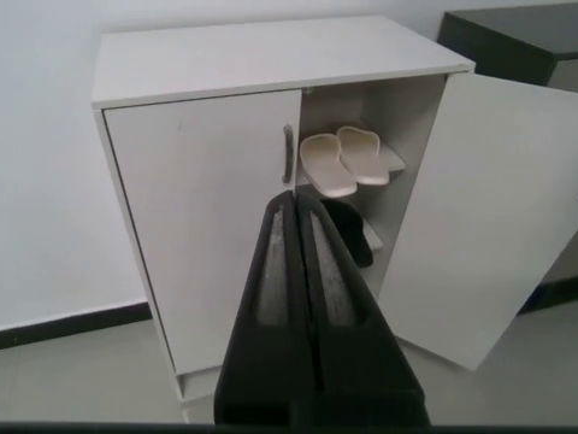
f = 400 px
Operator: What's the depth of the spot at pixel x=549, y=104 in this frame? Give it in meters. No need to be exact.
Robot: Roughly 0.53 meters
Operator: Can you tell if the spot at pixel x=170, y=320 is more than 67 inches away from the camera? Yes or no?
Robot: No
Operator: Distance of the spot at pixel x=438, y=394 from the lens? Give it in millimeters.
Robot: Roughly 1000 millimeters
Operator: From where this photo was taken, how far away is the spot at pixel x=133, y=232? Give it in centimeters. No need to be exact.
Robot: Roughly 52 centimeters
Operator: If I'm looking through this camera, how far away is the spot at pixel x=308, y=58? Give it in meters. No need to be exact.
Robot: Roughly 0.53 meters
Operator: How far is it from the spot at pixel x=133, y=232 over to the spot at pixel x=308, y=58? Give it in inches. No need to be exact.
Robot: Roughly 13 inches
